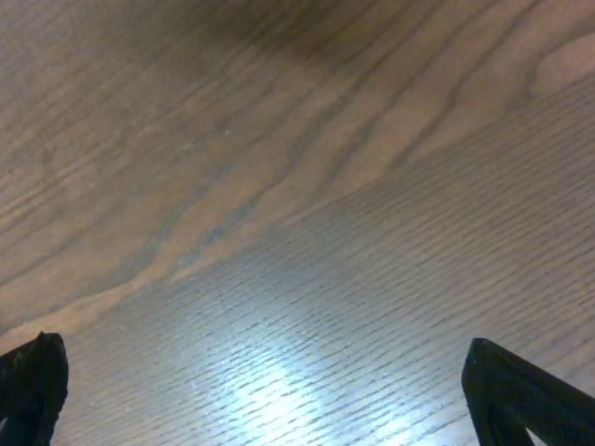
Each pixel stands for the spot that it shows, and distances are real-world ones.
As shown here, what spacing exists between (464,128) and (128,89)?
184 millimetres

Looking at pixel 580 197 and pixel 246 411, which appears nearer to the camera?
pixel 580 197

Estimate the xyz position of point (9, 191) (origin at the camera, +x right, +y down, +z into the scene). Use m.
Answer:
(-0.174, -0.019, 0.228)

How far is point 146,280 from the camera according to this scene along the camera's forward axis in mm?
233

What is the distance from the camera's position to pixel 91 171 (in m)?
0.225

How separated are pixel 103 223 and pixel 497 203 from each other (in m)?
0.221

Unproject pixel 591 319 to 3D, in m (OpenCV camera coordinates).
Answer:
(0.157, 0.052, 0.228)

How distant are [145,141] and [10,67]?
0.301ft

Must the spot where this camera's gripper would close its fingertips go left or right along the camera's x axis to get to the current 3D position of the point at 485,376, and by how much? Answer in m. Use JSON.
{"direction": "right", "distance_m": 0.049}

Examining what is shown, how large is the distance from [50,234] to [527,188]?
10.66 inches

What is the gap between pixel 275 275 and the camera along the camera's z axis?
23.0 centimetres

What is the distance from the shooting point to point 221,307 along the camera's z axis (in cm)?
23.3

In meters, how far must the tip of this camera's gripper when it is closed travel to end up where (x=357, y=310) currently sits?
0.144

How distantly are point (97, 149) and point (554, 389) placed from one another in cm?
23.1

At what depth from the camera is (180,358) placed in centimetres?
23.8

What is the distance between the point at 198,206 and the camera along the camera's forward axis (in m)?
0.226

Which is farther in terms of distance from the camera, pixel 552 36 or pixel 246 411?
pixel 246 411

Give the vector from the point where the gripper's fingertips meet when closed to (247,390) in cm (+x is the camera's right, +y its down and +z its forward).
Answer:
(-2.2, 6.6, 14.5)

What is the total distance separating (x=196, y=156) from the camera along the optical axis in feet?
0.730

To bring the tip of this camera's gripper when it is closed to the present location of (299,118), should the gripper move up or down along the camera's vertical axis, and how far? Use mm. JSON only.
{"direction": "up", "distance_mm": 91}

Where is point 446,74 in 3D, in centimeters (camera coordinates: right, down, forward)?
(7.7, -7.7, 21.3)

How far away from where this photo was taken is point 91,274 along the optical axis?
0.233 meters

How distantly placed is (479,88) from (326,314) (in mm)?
145

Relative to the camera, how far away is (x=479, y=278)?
22.7 centimetres
